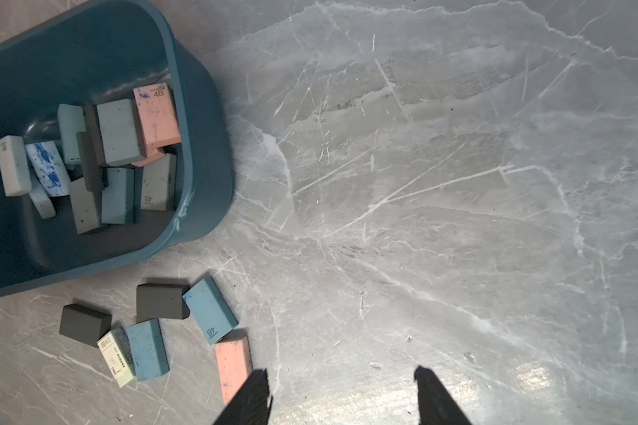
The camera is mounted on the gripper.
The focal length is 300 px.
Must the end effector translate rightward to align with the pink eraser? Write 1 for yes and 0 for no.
0
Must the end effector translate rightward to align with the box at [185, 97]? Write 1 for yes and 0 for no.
0
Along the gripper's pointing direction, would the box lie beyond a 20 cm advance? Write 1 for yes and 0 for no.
0
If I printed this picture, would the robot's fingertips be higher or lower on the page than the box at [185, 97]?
The robot's fingertips are lower in the picture.
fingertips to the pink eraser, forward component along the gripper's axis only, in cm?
9.6 cm or so.
